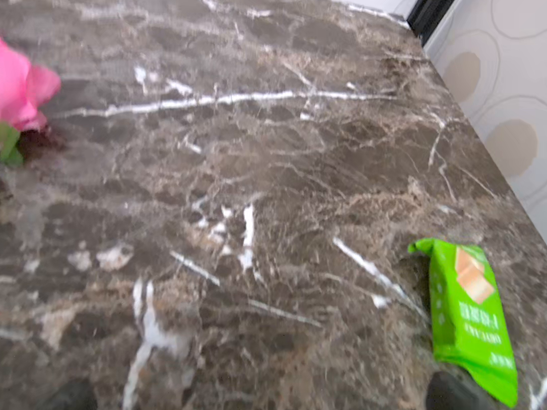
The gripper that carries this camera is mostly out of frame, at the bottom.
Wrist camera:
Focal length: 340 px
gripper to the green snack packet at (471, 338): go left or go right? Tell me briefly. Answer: Going by the photo, right.
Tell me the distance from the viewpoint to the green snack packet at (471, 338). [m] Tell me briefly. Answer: Around 0.17 m.
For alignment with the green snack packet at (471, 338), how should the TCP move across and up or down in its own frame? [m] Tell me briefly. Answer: You'd move 0.10 m right and 0.05 m down.
